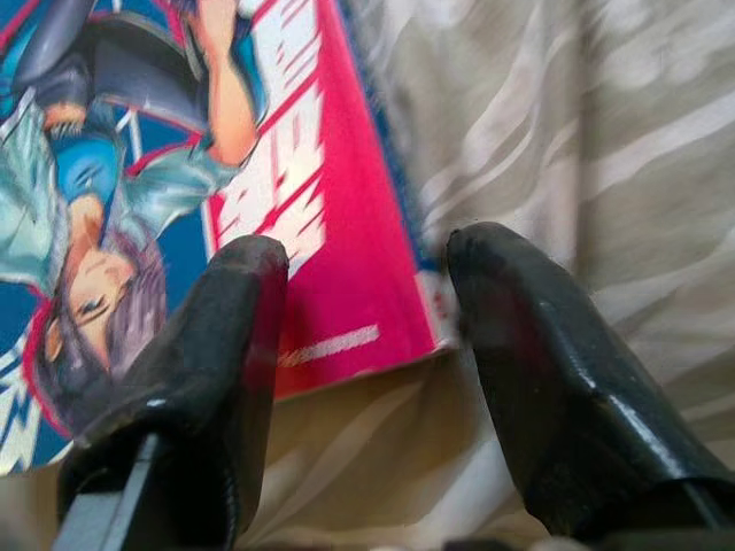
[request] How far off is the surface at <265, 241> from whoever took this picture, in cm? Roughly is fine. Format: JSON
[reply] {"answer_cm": 10}
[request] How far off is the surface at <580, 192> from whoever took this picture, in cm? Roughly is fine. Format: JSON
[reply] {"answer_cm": 9}
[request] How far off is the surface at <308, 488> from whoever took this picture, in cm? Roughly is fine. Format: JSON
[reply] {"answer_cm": 11}
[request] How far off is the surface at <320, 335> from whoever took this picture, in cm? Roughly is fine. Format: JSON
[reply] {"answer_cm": 10}
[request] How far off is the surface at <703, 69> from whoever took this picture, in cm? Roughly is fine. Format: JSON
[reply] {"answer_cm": 9}
